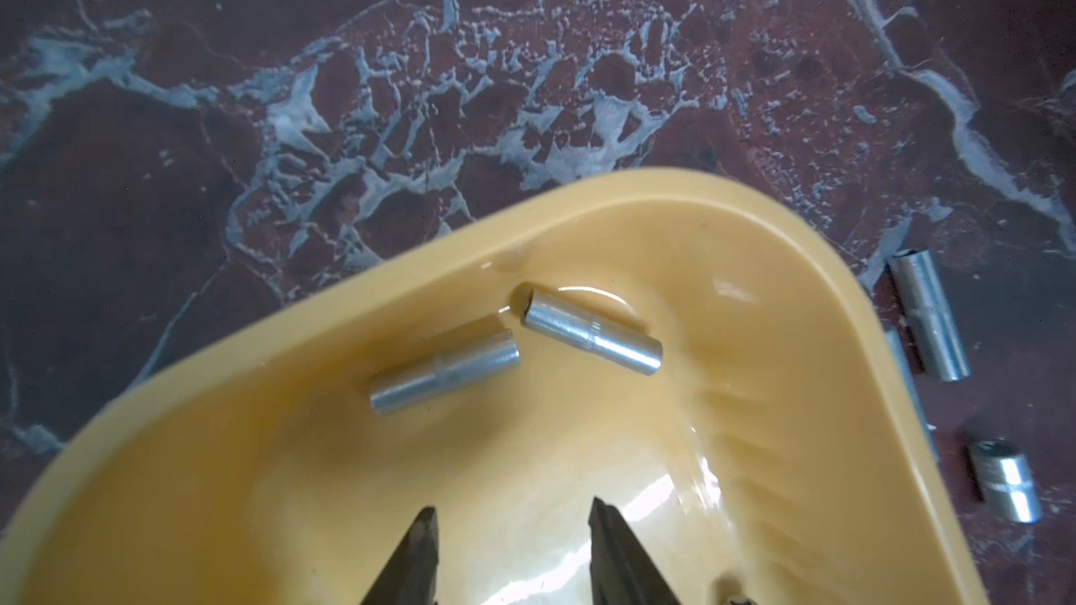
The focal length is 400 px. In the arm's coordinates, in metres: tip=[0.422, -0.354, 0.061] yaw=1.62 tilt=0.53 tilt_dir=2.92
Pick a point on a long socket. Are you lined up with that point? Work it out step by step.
Long socket: at (452, 368)
Going straight down, the gripper lands at: (500, 466)
Error right in the picture: about -0.016 m
Error up in the picture: about 0.031 m
Picture right, in the arm's axes = (cos(yaw), sin(yaw)) = (cos(1.62), sin(1.62)) = (-0.049, 0.999)
Picture up, in the arm's axes = (-sin(yaw), cos(yaw)) = (-0.999, -0.049)
Move = error right * picture right + error up * picture up = -0.016 * (-0.049, 0.999) + 0.031 * (-0.999, -0.049) = (-0.030, -0.018) m
New position = tip + move = (0.422, -0.354) + (-0.030, -0.018) = (0.392, -0.372) m
Distance to move = sqrt((-0.030)^2 + (-0.018)^2) = 0.035 m
Lined up (within 0.02 m)? 0.035 >= 0.02, so no
